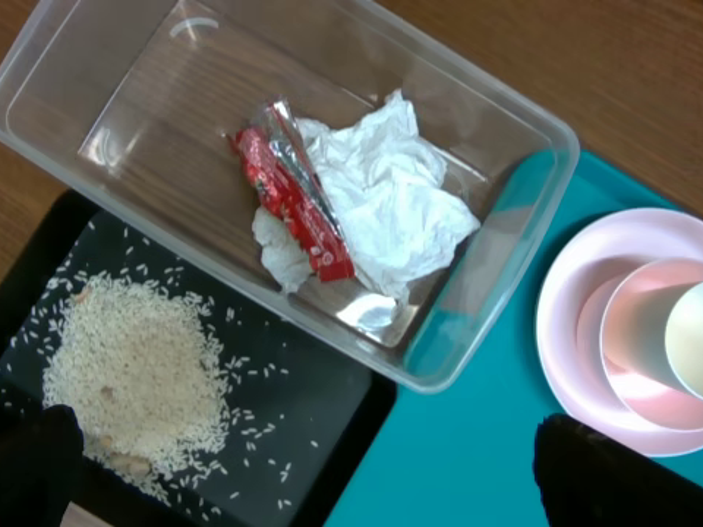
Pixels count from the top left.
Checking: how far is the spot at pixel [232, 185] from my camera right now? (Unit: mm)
I'd say 364 mm.

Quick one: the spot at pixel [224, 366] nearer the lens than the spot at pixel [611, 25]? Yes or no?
Yes

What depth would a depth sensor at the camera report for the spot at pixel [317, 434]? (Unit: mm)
Estimated at 358 mm.

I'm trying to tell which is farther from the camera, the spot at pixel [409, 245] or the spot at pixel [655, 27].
the spot at pixel [655, 27]

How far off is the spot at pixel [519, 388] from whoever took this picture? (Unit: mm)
The spot at pixel [519, 388] sits about 384 mm away.

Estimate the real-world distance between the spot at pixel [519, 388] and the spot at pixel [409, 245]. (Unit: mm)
About 146 mm, straight-line.

